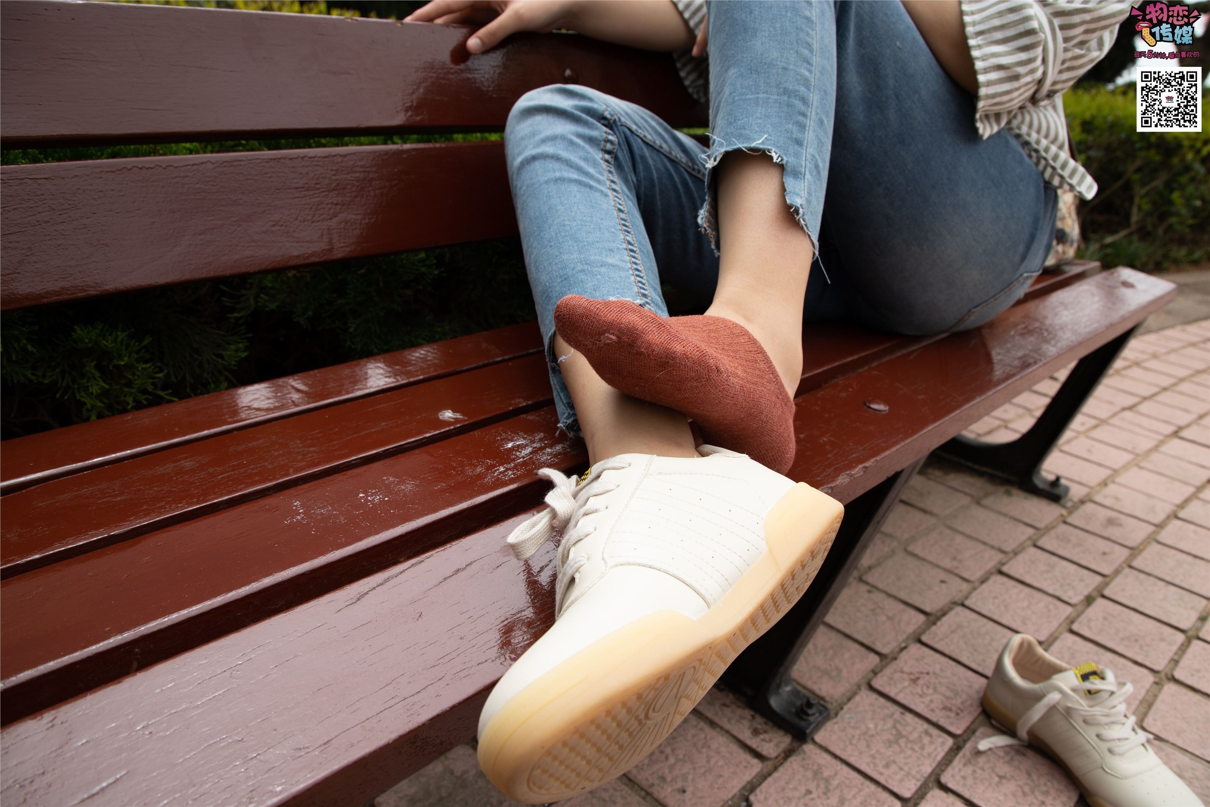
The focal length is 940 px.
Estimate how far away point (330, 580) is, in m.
0.68
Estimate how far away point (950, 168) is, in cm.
100.7
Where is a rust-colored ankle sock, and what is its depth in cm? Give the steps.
Pixel: (687, 372)
Edge pixels: (559, 302), (791, 427)
Size in pixels = √((791 - 559)² + (427 - 302)²) = 264 px
Actual size ≈ 20.0 cm
Distance from the camera = focal length · actual size / size in pixels = 940 · 20.0 / 264 = 71.2 cm
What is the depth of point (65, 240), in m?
0.92
